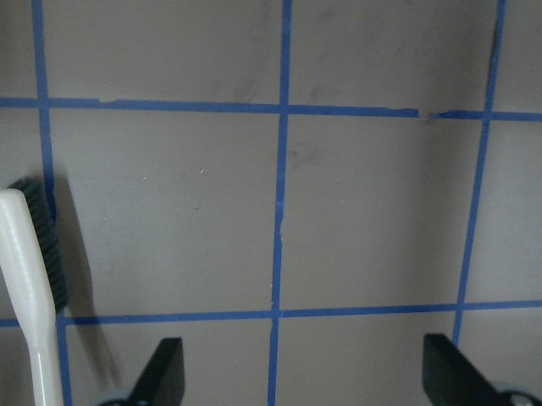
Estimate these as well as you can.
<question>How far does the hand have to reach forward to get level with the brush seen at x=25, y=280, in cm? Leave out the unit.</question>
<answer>22.2</answer>
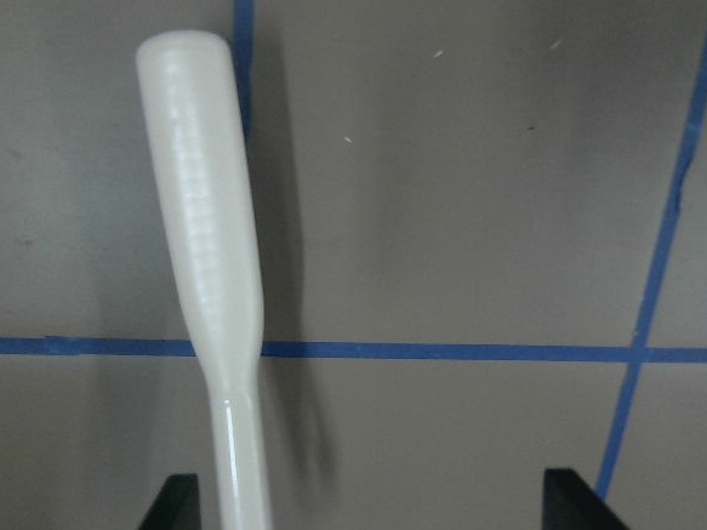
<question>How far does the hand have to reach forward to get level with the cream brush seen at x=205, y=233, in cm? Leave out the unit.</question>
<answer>8.6</answer>
